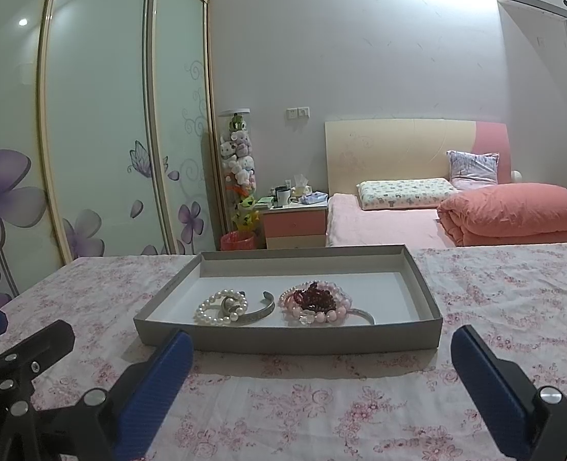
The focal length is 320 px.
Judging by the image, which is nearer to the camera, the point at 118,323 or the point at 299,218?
the point at 118,323

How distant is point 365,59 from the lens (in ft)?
6.75

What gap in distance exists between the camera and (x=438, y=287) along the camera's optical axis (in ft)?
1.22

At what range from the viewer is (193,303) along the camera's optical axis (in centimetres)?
40.7

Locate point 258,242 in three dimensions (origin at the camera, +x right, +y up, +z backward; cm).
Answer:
(-18.1, -8.5, -231.3)

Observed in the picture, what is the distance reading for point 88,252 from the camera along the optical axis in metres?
1.12

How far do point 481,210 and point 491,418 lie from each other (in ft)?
4.13

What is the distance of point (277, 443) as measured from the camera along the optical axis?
0.616ft

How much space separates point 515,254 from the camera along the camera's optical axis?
0.43 metres

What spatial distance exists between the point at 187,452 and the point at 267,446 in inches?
2.42

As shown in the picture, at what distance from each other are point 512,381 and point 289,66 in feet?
8.10

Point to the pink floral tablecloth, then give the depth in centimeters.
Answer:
[324, 421], 20.4 centimeters

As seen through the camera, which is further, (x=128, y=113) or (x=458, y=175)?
(x=458, y=175)

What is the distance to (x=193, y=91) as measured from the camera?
2.04 meters

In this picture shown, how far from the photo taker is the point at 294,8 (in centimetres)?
202.2

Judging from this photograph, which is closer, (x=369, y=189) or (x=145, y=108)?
(x=145, y=108)

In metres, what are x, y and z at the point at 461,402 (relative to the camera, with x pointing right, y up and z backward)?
(0.136, -0.135, -0.190)

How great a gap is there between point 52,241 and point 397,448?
1.15 m
